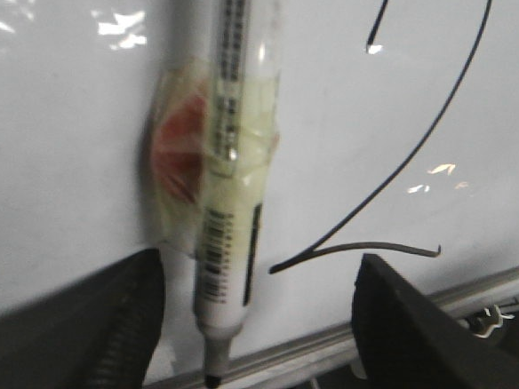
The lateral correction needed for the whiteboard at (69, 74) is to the left.
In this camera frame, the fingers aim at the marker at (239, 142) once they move up.
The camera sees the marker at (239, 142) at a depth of 9.0 cm.
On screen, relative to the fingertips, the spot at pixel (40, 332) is lower.
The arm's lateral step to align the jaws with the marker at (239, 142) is 0.4 cm left.
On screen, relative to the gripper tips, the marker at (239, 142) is higher.
